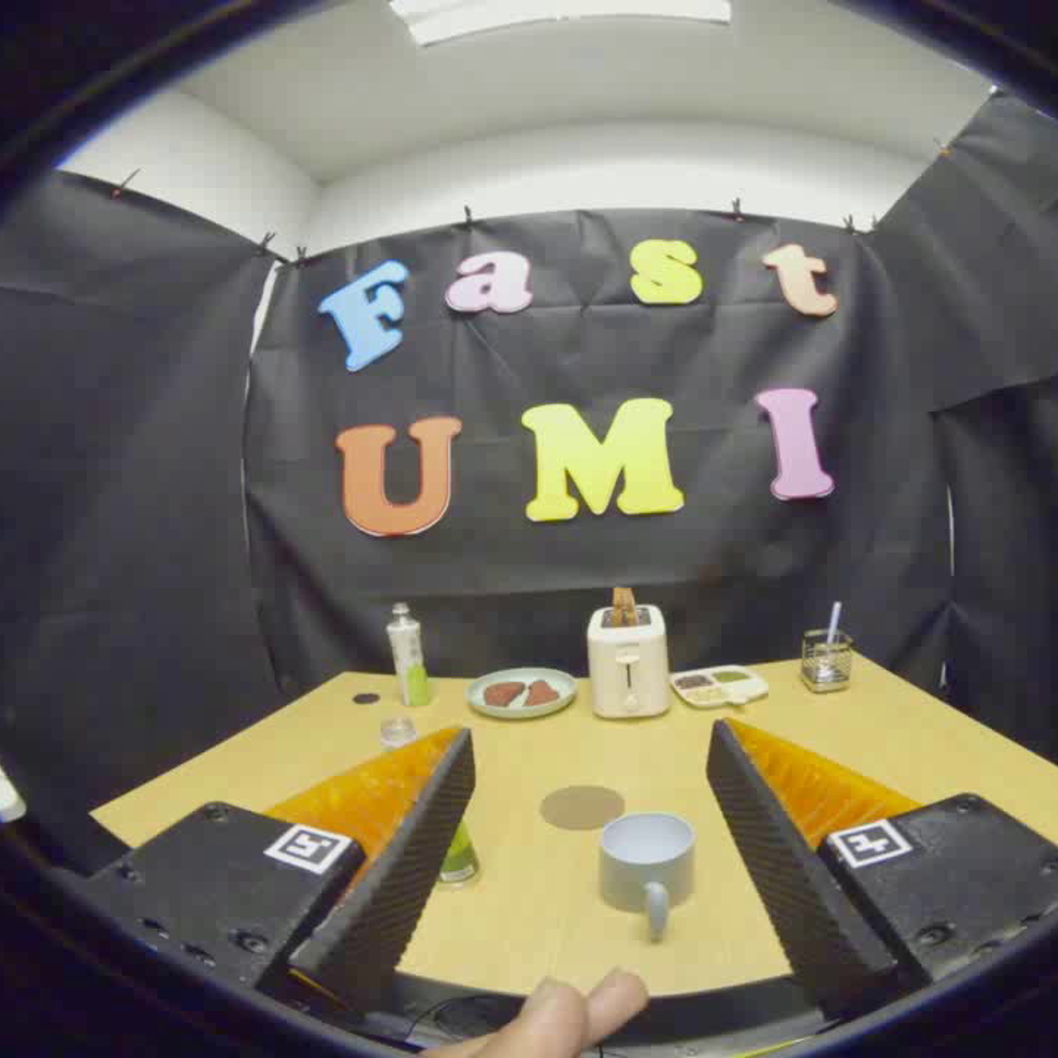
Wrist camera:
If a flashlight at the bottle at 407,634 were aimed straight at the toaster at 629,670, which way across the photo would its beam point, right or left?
right
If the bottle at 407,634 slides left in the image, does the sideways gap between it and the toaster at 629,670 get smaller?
no
